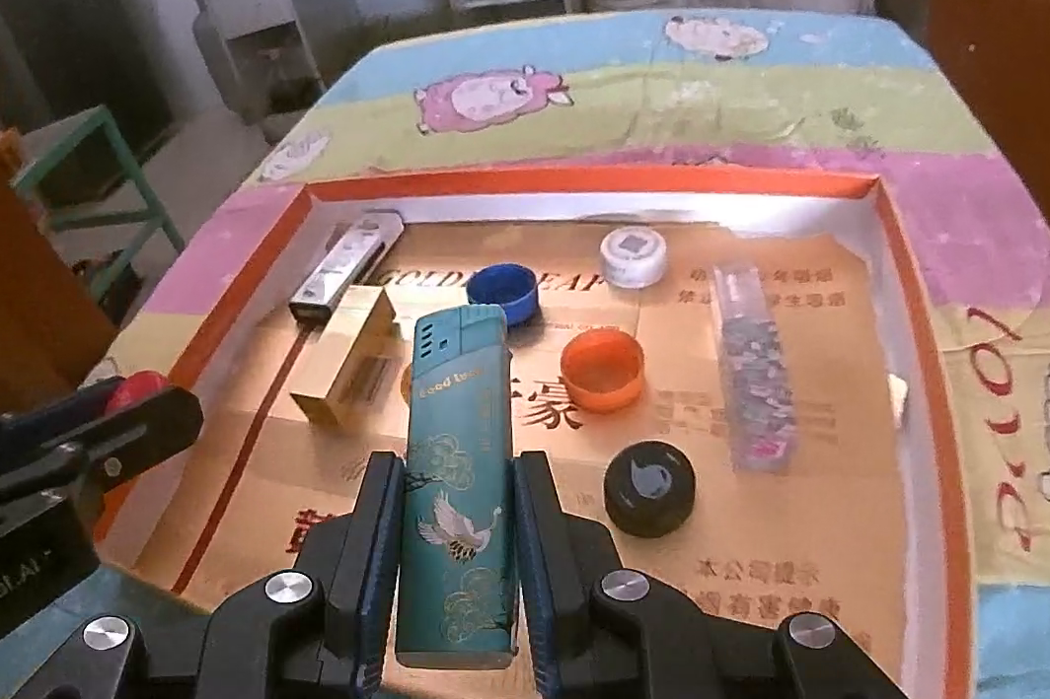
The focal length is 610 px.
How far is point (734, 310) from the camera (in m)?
0.20
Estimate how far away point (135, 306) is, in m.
1.56
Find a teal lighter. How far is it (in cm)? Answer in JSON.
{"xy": [460, 583], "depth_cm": 10.5}
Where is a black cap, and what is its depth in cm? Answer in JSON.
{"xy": [646, 475], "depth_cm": 17.9}
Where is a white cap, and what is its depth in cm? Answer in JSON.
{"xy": [630, 253], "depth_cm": 25.3}
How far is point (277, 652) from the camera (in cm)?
6.5
